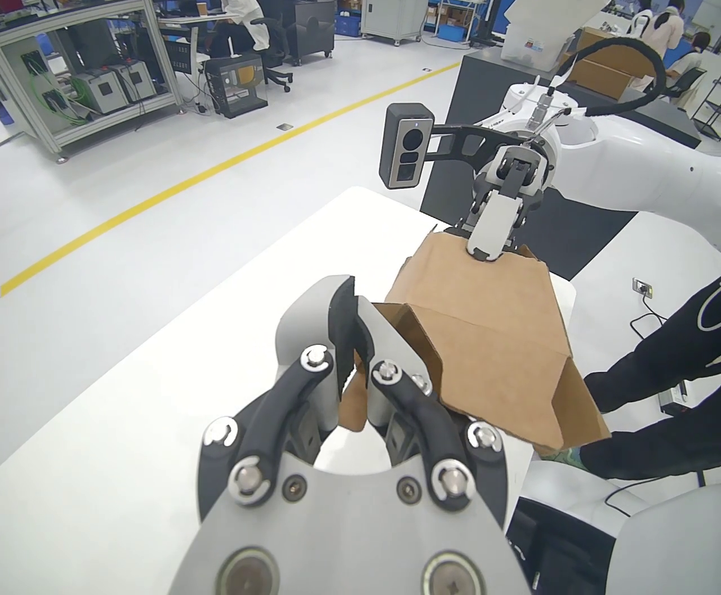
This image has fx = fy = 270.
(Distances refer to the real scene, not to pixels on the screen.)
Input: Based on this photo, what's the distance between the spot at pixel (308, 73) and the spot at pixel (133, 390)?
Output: 4.28 meters
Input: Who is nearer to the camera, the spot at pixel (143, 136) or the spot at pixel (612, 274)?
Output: the spot at pixel (612, 274)
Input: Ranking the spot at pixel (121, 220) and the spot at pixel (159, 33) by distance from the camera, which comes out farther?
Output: the spot at pixel (159, 33)
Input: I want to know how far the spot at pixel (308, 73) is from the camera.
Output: 3.35 meters
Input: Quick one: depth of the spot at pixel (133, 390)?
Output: 0.40 meters
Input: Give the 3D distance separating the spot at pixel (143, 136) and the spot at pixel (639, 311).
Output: 3.82 meters
